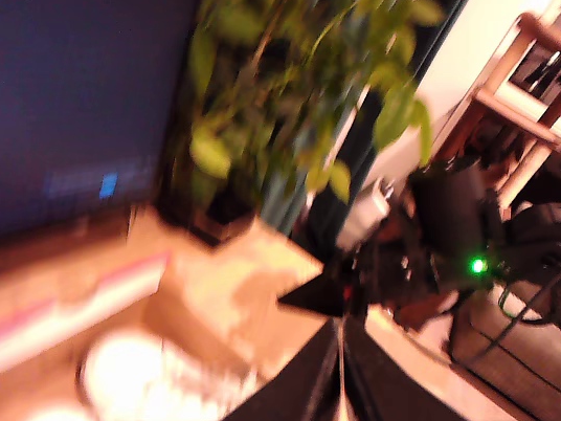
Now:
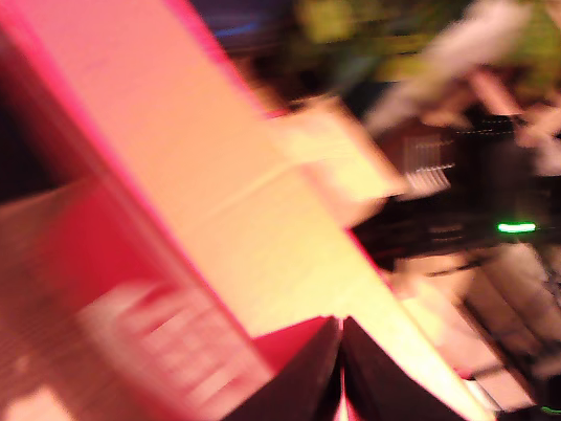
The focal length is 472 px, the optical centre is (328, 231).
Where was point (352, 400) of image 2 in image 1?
on the gripper
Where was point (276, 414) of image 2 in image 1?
on the gripper
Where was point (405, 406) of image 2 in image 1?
on the gripper
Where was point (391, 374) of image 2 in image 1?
on the gripper
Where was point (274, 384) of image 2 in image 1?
on the gripper
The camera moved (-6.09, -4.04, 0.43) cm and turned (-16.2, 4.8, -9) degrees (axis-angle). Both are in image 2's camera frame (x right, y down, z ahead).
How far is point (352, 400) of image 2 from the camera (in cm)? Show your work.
Same point in image 1: it moves with the camera, so can't triangulate
Depth ≈ 10.9 cm
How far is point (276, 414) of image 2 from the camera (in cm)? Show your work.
Same point in image 1: it moves with the camera, so can't triangulate
Depth ≈ 8.3 cm
